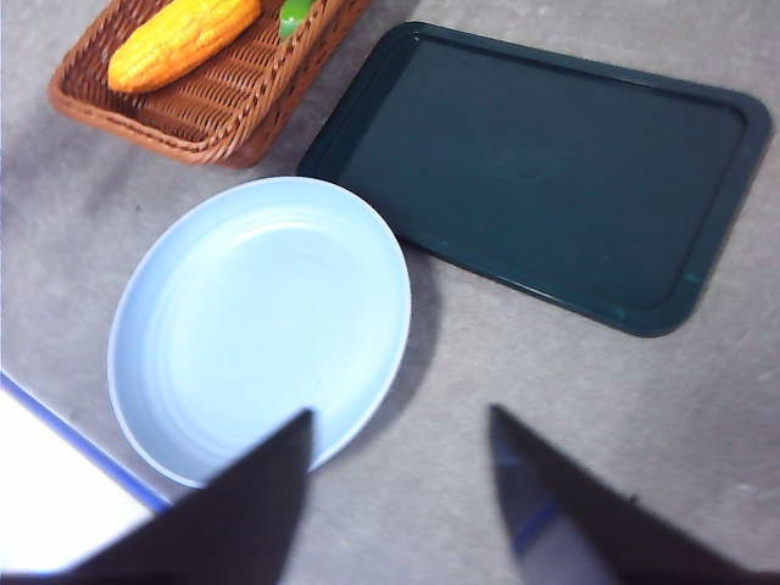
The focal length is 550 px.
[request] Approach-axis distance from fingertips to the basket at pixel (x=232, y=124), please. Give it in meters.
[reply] Around 0.264 m forward.
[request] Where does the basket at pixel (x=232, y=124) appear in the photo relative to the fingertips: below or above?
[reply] In the photo, the basket at pixel (x=232, y=124) is above the fingertips.
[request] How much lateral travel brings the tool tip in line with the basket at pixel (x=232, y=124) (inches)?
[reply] 4.2 in to the left, more or less.
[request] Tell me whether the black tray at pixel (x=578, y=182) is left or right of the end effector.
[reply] Right, that's it.
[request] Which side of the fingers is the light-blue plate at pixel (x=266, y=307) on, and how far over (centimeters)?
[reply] Maybe 9.0 cm to the left.
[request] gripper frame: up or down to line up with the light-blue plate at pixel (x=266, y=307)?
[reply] Move the gripper down.
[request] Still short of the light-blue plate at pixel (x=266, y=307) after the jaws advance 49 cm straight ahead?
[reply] nope
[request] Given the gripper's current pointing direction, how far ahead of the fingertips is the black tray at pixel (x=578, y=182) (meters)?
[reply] Approximately 0.229 m.
